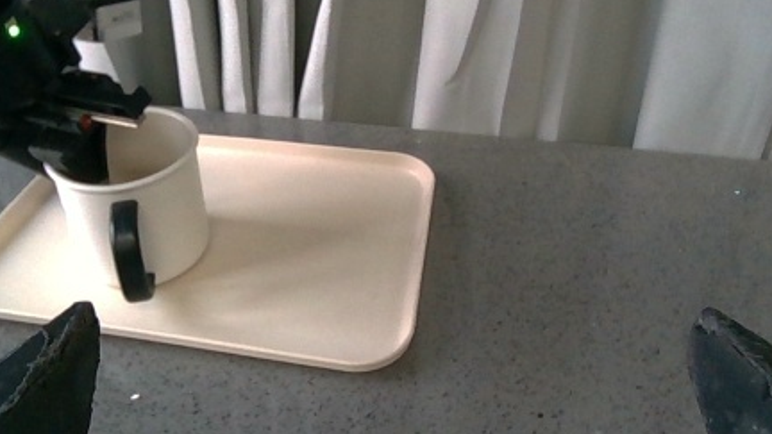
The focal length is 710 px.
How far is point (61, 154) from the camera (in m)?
0.386
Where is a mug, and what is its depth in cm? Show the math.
Position in the image: (140, 225)
Endpoints: (78, 244), (199, 168)
Size in pixels = sqrt((199 - 78)**2 + (244 - 168)**2) = 143 px
Real size ~ 8.8 cm
Depth = focal length * real size / size in pixels = 710 * 8.8 / 143 = 43.7 cm
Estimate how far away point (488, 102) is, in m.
0.599
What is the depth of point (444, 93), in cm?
60.2
